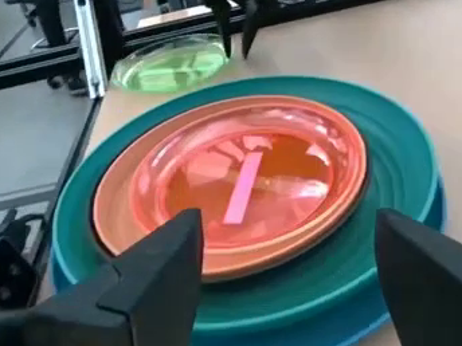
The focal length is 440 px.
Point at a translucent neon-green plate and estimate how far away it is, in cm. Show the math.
Location: (172, 66)
Edges: (115, 85), (224, 49)
Size in the image = √((224 − 115)² + (85 − 49)²) = 115 px
Real size ≈ 14.0 cm
Distance from the camera = focal length × real size / size in the image = 440 × 14.0 / 115 = 53.6 cm
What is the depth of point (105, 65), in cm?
59.9
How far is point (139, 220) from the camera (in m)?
0.272
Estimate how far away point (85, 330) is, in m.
0.044
